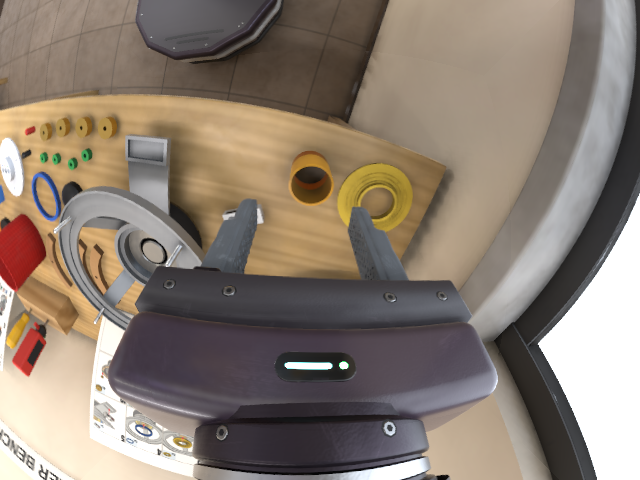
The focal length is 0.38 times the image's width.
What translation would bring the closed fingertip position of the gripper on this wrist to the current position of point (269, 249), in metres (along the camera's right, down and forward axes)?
(-0.051, 0.028, 0.132)

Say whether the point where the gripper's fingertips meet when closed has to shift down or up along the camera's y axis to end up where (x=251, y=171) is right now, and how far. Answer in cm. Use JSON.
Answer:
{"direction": "up", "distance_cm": 5.5}

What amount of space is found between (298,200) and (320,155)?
2.14 inches

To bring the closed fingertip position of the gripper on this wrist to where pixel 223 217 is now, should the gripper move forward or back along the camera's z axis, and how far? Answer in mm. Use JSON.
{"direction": "forward", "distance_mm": 91}

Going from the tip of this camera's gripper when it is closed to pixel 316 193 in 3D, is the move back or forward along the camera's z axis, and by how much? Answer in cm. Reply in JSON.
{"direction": "forward", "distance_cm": 6.4}

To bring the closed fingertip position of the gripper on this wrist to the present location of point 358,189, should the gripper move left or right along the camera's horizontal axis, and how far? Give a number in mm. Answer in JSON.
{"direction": "right", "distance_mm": 52}

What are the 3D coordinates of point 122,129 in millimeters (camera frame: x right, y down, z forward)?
(-225, -126, 192)

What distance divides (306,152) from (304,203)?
0.056 metres

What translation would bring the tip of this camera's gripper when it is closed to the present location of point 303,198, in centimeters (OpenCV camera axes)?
(-0.4, -2.1, 5.3)

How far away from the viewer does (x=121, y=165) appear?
0.215 meters

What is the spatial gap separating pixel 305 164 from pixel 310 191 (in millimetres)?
45

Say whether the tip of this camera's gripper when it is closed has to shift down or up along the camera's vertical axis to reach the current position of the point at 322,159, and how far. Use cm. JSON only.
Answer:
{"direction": "up", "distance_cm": 5.7}

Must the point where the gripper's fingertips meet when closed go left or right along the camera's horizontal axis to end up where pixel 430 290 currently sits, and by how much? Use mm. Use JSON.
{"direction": "right", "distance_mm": 50}

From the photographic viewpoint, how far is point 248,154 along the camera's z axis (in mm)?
229

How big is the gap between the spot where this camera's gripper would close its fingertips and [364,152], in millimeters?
117

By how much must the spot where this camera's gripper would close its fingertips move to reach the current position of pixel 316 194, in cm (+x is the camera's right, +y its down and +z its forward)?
(0.8, -2.6, 6.2)

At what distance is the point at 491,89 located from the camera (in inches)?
7.38

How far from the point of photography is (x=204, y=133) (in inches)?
8.31

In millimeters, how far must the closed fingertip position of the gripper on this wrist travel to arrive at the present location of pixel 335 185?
104

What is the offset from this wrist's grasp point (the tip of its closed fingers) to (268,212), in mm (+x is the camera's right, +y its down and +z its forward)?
(-47, -14, 104)
